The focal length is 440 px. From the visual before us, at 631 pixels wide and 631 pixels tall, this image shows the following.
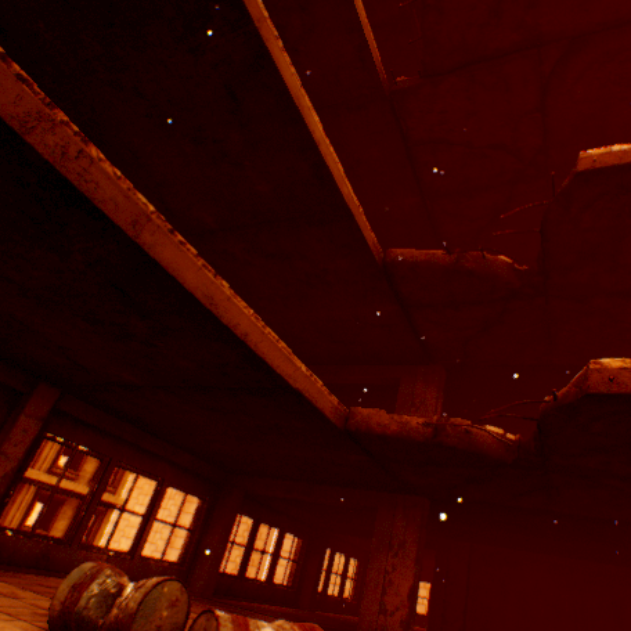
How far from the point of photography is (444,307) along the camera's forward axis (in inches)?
321

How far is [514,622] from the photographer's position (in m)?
10.2

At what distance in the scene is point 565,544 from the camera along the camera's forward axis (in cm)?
925

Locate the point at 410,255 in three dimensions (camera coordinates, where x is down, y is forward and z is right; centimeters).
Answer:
(-99, 748, 164)

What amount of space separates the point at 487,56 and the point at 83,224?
6942 millimetres

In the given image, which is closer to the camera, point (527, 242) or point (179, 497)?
point (527, 242)

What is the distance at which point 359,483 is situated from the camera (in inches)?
343

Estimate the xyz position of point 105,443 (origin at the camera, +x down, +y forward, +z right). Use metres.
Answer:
(2.40, 8.42, -3.80)

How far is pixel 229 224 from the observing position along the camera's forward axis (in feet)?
25.8

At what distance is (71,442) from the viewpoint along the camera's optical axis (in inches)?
313

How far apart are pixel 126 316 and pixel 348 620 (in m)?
11.7

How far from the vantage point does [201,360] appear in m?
5.20

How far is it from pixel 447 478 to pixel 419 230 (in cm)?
617

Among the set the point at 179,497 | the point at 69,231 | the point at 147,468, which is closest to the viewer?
the point at 69,231

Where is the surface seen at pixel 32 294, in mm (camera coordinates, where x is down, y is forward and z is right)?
(-182, 4795, -2795)

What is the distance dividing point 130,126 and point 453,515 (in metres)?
9.38

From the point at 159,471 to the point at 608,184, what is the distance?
30.6 feet

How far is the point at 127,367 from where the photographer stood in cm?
600

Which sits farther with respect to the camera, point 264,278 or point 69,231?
point 264,278

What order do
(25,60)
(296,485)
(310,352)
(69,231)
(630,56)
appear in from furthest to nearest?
(310,352) > (296,485) > (630,56) > (25,60) > (69,231)

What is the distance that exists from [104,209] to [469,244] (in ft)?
30.0

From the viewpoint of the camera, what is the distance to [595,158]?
528cm

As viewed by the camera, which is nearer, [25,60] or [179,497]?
[25,60]
